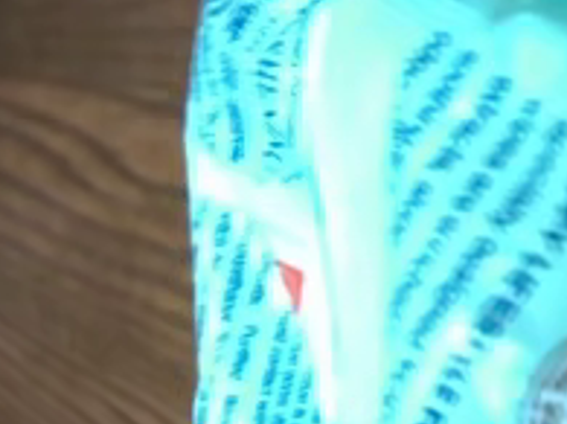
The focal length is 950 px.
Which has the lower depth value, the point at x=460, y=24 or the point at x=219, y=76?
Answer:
point at x=460, y=24
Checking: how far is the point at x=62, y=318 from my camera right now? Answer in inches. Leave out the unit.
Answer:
7.7
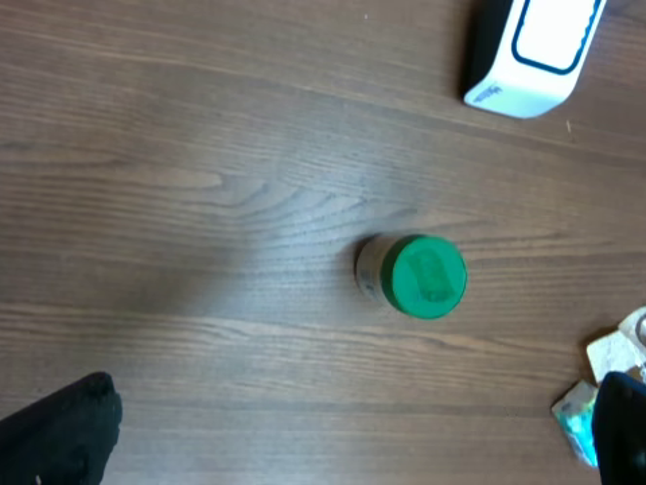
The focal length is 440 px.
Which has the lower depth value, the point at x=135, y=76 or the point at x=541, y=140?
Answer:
point at x=135, y=76
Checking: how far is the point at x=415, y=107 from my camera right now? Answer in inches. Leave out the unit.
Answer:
16.6
